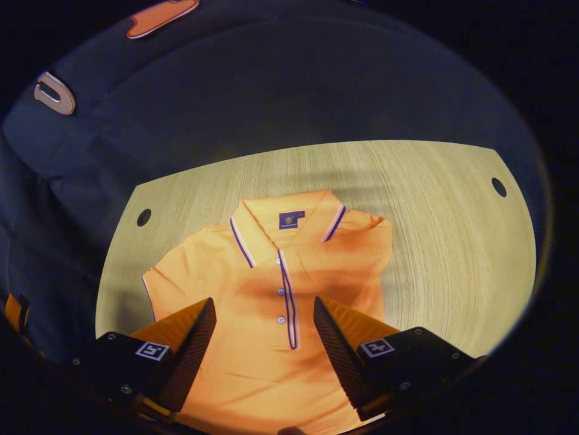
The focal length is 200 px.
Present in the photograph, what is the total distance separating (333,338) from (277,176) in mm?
311

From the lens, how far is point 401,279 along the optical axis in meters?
0.212

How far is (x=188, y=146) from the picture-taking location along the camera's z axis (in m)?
0.347

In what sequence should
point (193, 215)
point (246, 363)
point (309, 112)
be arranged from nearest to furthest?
point (246, 363)
point (309, 112)
point (193, 215)

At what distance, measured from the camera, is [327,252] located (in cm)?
24.7

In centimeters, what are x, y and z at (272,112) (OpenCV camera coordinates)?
(-2.2, -20.6, 29.3)

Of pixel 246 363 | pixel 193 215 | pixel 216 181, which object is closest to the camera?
pixel 246 363

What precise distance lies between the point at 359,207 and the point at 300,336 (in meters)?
0.219

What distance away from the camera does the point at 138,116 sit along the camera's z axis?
23.6cm

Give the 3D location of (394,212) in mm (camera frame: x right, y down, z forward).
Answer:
(163, -10, 268)

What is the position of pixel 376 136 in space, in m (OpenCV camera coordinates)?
(0.185, -0.187, 0.342)

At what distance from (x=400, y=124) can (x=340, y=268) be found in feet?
1.080

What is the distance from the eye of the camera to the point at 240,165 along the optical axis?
15.25 inches

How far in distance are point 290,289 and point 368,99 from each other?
35.7 cm

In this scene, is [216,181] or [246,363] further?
[216,181]

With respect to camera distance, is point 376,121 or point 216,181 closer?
point 376,121

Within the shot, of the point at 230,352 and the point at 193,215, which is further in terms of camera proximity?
the point at 193,215

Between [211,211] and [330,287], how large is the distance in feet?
0.818

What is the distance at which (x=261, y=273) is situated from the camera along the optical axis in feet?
0.814

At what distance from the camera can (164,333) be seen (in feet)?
0.249

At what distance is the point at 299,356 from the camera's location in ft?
0.580

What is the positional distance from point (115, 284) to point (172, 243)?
0.678 feet

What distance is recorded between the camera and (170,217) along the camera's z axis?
13.75 inches
